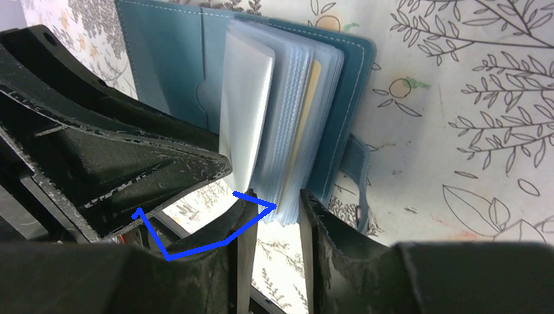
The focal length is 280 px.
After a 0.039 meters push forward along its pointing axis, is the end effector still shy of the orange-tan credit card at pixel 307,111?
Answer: no
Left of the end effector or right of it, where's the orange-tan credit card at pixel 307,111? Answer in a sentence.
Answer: To bring the tool in line with the orange-tan credit card at pixel 307,111, nudge it right.
